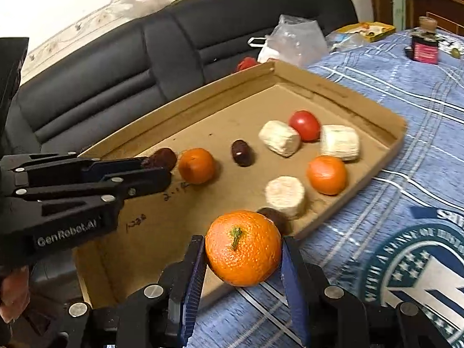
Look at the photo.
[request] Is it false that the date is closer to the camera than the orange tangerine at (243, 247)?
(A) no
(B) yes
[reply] (B)
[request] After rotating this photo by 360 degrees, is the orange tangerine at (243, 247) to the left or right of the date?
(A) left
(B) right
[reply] (B)
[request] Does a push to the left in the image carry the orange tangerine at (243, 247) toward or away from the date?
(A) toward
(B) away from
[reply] (A)
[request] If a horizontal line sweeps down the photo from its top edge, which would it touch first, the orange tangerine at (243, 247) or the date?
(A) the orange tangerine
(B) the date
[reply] (B)
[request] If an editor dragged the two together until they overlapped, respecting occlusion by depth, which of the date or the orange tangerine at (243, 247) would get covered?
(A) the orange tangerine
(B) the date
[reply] (B)
